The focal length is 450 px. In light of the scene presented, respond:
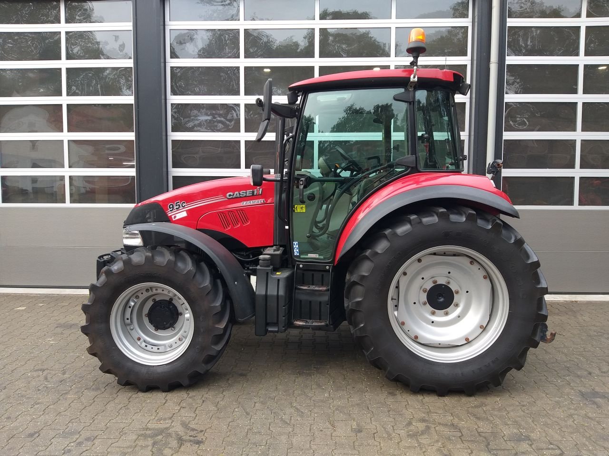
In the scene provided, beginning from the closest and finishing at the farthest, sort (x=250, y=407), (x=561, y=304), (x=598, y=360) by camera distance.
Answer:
(x=250, y=407), (x=598, y=360), (x=561, y=304)

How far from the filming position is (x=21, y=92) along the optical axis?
21.6 feet

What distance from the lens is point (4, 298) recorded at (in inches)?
242

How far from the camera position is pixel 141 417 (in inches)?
118

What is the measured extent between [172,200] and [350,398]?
217 centimetres

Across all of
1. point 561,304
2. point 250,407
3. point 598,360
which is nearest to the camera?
point 250,407

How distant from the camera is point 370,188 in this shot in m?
3.45

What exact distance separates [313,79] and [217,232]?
1508 mm

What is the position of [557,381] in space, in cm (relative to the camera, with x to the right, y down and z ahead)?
(197, 120, 349)

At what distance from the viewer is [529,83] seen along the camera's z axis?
6.16 m

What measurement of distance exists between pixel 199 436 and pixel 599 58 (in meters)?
6.78

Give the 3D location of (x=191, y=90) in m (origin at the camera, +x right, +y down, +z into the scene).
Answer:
(-1.65, -2.01, 6.51)

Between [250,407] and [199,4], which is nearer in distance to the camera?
[250,407]

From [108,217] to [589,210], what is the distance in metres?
6.77

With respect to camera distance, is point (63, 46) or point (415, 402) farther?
point (63, 46)

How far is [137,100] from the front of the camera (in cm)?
629

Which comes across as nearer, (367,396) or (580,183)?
(367,396)

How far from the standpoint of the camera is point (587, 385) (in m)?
3.43

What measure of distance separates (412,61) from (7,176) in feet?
20.3

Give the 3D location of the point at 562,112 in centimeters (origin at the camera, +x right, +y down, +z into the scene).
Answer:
(357, -160, 618)

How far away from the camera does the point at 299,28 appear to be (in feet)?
20.8

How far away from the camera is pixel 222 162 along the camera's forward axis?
21.6 ft

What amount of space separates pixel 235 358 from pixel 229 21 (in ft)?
15.9
